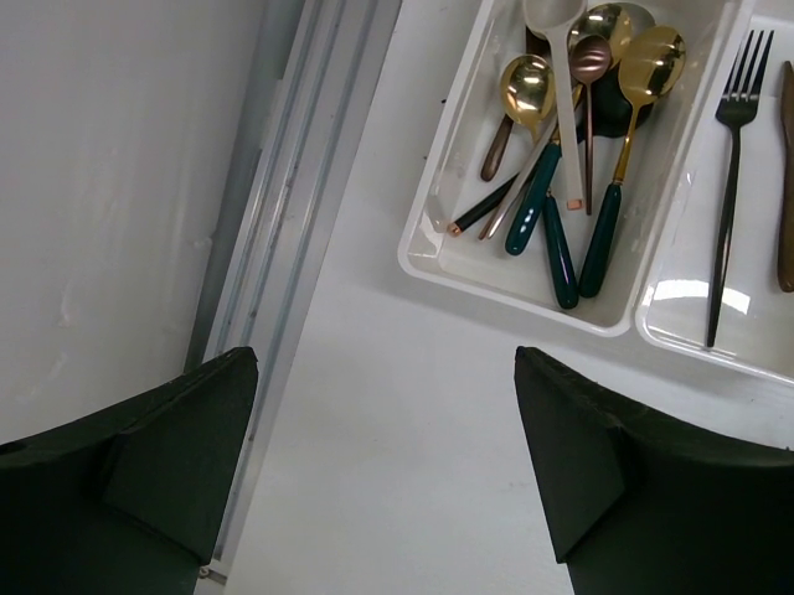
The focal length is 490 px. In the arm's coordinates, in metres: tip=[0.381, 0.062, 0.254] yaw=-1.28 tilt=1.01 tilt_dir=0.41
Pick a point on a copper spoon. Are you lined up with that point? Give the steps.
Copper spoon: at (591, 58)
Where the gripper would land if it went straight down: (453, 357)
Gap right in the image ≈ 0.106 m
Gap up in the image ≈ 0.203 m
Image right, in the arm's axes = (cos(yaw), sin(yaw)) = (cos(-1.28), sin(-1.28)) = (0.287, -0.958)
Image up, in the arm's axes = (-sin(yaw), cos(yaw)) = (0.958, 0.287)
Move = gap right · image right + gap up · image up = 0.106 · (0.287, -0.958) + 0.203 · (0.958, 0.287) = (0.225, -0.043) m
Goal = tip + move = (0.381, 0.062) + (0.225, -0.043) = (0.606, 0.019) m
Distance to move = √(0.225² + (-0.043)²) = 0.229 m
Lined up (within 0.02 m)? 0.229 ≥ 0.02, so no
